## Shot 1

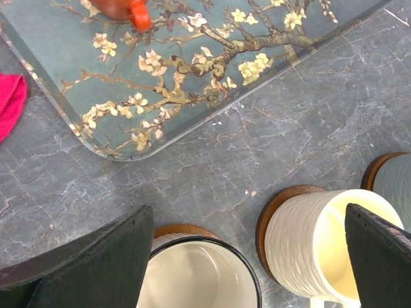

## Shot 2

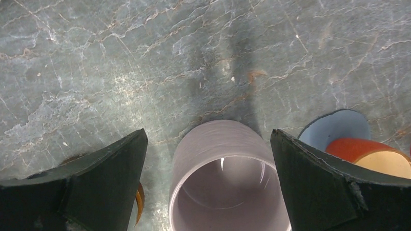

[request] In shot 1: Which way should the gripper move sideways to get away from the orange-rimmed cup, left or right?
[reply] Right.
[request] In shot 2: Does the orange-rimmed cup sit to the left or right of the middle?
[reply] Right.
